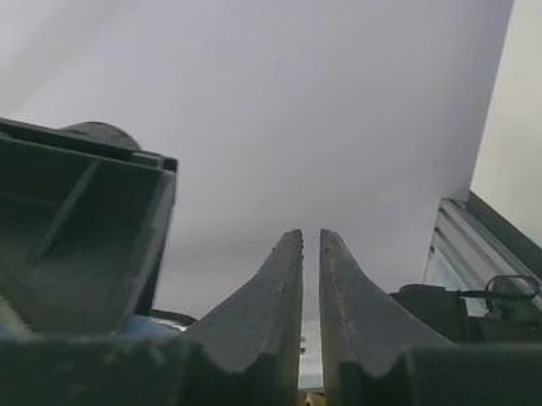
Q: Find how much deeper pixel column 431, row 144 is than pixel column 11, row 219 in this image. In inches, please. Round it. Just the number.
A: 22
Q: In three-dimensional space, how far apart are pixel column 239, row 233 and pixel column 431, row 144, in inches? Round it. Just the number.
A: 11
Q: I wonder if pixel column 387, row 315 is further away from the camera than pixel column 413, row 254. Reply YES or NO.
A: NO
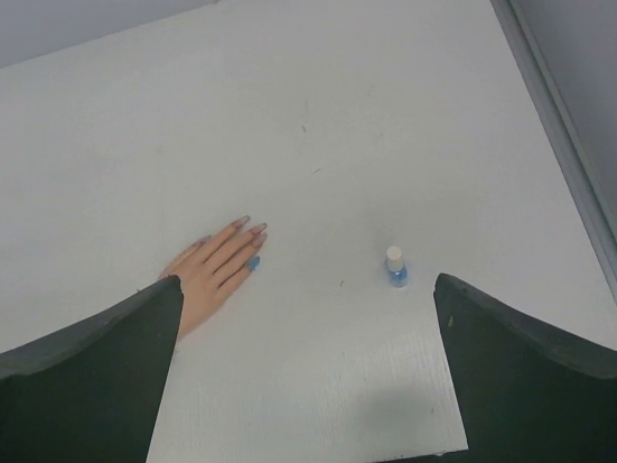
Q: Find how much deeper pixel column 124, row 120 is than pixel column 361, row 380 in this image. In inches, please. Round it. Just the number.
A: 8
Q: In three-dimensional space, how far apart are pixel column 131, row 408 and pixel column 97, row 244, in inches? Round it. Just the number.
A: 22
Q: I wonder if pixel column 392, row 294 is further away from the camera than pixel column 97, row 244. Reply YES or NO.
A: NO
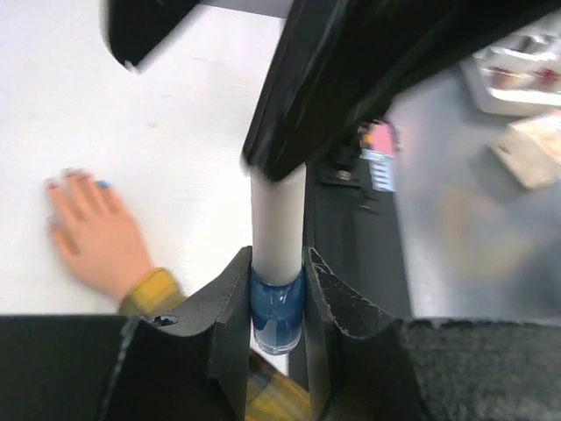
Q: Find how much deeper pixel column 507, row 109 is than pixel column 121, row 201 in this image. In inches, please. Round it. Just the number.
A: 8
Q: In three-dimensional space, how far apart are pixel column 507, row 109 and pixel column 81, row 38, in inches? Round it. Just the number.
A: 29
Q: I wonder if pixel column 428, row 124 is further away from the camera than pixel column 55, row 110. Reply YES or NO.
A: YES
